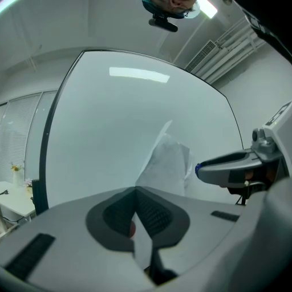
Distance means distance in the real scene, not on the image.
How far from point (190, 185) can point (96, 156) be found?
0.918ft

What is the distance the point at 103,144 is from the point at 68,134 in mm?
99

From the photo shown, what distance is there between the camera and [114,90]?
9.09 inches

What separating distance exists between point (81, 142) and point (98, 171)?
82 millimetres

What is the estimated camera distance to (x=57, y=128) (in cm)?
15.1

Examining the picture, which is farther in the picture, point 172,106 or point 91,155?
point 172,106

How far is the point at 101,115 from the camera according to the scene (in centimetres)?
20.0

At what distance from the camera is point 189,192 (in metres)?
0.238

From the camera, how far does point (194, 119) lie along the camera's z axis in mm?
322

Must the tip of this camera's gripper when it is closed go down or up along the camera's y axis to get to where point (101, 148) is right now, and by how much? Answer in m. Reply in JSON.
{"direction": "up", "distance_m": 0.047}

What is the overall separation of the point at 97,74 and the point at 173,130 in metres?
0.329

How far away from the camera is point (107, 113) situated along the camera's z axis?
20.8 cm

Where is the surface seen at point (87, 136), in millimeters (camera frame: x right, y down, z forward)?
(-138, -23, 178)

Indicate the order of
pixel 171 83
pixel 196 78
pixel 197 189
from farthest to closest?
1. pixel 196 78
2. pixel 171 83
3. pixel 197 189

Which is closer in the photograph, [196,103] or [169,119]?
[169,119]

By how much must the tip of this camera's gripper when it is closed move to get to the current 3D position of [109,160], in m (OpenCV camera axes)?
(-0.077, -0.017, 0.075)

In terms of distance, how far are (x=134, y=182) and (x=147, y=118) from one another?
17.7 centimetres

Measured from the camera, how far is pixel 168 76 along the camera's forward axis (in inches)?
13.45

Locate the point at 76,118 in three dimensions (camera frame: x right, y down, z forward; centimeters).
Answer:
(-18.0, -7.3, 17.5)

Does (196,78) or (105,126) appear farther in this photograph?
(196,78)

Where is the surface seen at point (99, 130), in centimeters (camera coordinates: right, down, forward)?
(-11.4, -3.9, 19.1)

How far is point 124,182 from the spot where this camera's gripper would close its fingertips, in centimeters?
9.2

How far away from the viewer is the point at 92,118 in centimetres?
19.1

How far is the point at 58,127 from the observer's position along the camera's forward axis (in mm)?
152

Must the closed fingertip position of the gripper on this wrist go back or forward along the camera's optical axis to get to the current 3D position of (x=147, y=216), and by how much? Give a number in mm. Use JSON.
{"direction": "back", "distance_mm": 29}

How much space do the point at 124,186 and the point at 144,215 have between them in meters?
0.111

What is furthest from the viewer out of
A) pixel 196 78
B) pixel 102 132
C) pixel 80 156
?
pixel 196 78
